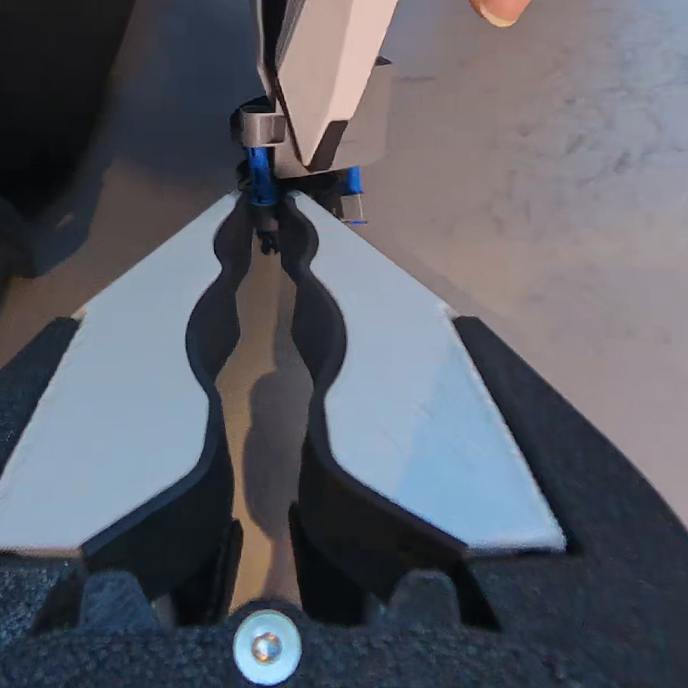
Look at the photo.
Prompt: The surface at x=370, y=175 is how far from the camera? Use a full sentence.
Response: The distance from the camera to the surface at x=370, y=175 comes out to 182 millimeters.

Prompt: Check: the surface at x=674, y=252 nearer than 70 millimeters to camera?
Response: No.

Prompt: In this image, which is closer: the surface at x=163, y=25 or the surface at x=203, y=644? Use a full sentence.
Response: Weighing the surface at x=163, y=25 against the surface at x=203, y=644 for camera distance, the nearer is the surface at x=203, y=644.

